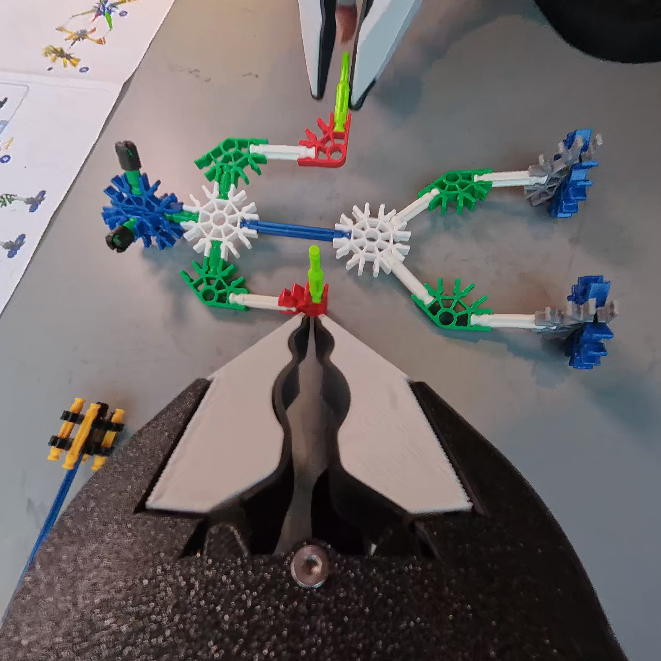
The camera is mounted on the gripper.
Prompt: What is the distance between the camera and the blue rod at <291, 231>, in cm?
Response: 17.0

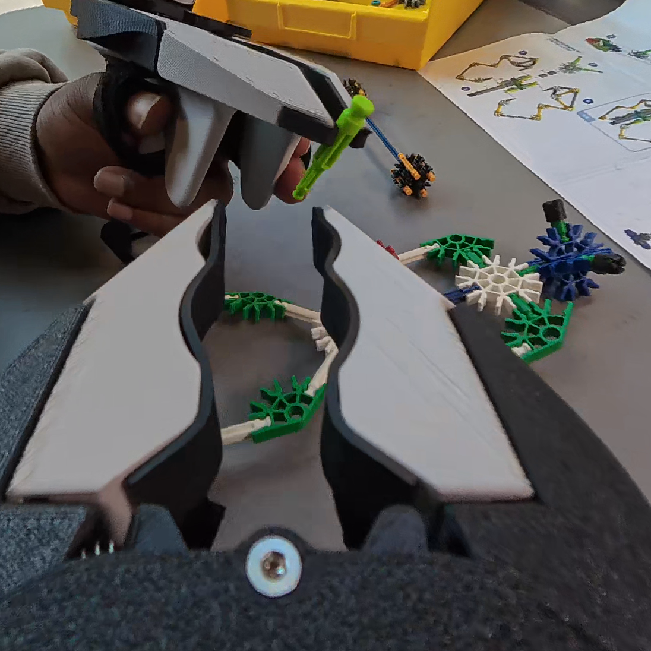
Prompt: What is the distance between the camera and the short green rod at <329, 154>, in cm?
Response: 12.5

